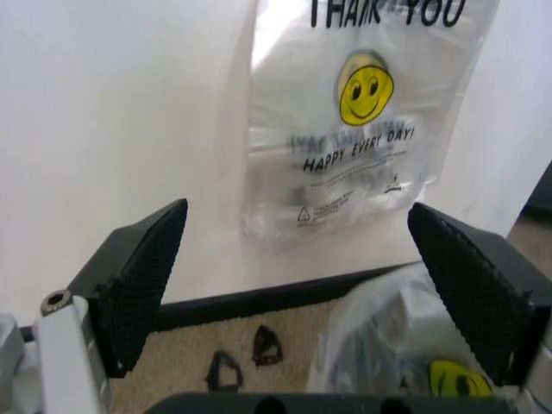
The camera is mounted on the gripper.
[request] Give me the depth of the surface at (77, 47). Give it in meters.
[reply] 0.30 meters
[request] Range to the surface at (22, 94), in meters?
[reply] 0.31 meters
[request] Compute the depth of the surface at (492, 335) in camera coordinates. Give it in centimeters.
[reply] 8 centimeters
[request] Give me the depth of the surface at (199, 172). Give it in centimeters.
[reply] 40 centimeters
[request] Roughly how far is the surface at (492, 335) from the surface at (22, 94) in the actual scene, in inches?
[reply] 17 inches
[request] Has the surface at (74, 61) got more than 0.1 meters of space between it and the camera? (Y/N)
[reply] Y
